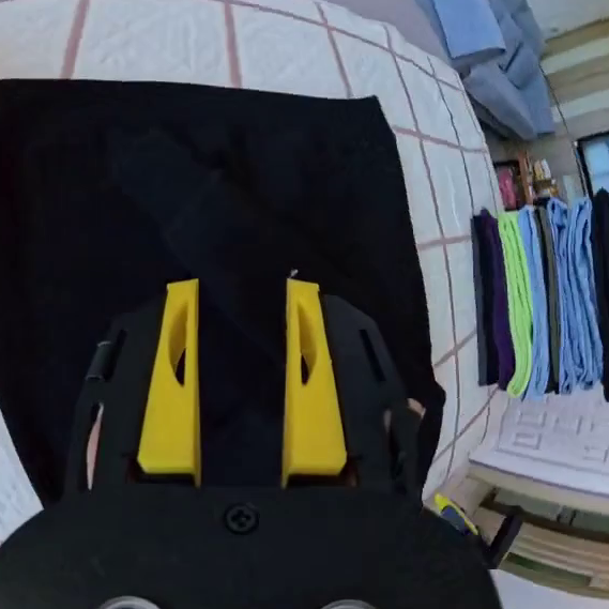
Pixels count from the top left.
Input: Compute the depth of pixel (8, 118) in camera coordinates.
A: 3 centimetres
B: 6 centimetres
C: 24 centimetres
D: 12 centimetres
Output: D
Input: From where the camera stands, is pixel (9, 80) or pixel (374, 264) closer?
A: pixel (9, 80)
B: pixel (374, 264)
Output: A
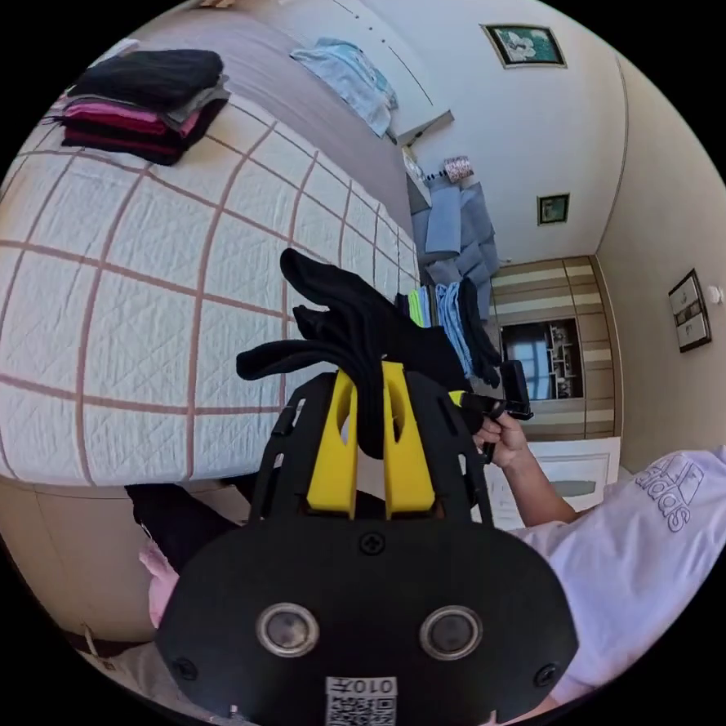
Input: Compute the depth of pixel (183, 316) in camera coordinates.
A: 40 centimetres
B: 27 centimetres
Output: B
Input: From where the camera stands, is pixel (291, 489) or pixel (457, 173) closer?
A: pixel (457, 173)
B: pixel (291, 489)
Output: B
